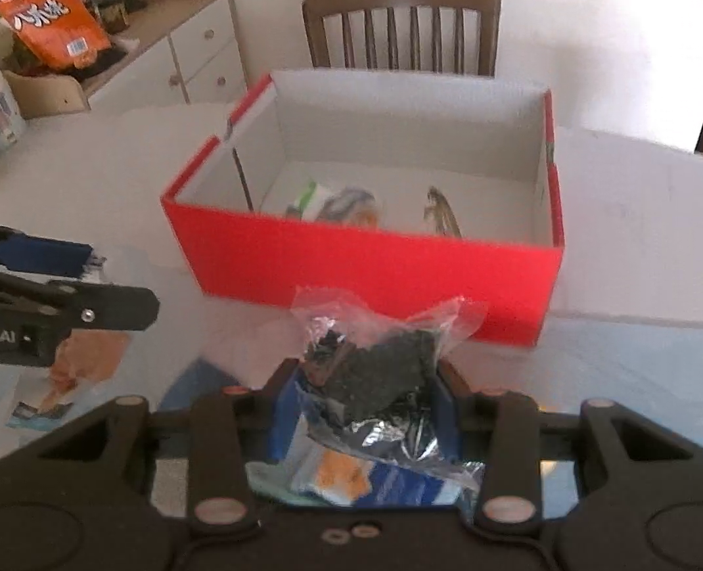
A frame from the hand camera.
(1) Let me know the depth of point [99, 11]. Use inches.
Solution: about 34.4 in
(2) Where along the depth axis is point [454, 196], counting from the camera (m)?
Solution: about 0.462 m
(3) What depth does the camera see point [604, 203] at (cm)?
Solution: about 43.8 cm
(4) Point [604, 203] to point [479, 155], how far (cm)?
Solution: about 13.6 cm
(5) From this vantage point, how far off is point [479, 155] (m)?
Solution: about 0.460 m
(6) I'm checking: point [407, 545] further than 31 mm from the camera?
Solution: yes
